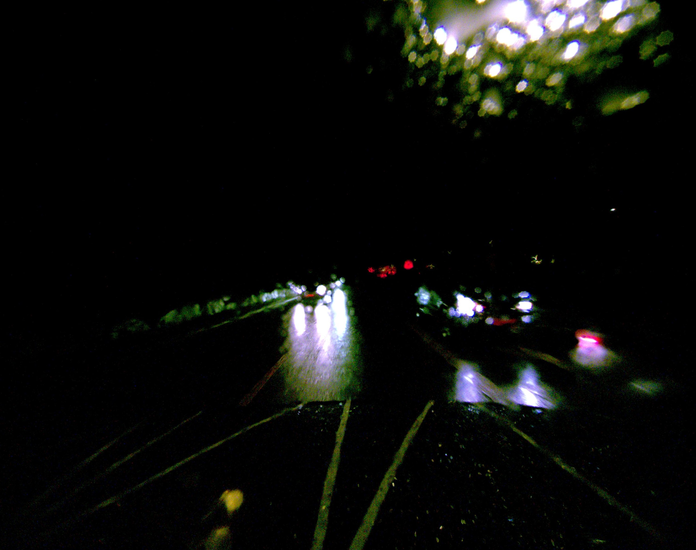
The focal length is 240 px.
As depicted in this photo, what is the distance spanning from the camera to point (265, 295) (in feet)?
51.4

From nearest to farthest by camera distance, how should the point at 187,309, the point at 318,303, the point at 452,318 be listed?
the point at 452,318 < the point at 187,309 < the point at 318,303

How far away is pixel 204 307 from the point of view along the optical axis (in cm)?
948

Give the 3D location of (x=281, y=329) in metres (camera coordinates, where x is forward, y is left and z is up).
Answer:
(8.12, 2.26, -1.73)

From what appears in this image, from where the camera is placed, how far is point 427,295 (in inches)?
292

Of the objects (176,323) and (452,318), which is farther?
(176,323)

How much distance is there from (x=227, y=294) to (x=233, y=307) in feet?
2.37

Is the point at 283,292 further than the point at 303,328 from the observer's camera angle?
Yes

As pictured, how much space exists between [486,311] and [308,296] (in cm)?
1135

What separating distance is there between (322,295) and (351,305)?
2.40 metres

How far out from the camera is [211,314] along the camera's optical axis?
983cm

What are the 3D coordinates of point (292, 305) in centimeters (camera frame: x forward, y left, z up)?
(1480, 342, -169)

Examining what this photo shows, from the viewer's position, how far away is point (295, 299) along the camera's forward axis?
728 inches

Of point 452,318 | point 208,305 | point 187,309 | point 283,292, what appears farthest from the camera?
point 283,292

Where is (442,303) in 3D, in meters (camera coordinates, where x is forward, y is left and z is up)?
(6.06, -2.30, -0.63)

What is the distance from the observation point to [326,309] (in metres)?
12.6

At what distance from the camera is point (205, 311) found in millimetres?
9567

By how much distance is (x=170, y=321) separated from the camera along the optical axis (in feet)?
25.2

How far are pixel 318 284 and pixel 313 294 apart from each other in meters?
3.37

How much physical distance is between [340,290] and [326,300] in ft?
36.2

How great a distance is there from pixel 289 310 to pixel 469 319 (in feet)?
31.0

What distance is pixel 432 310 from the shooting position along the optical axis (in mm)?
6654
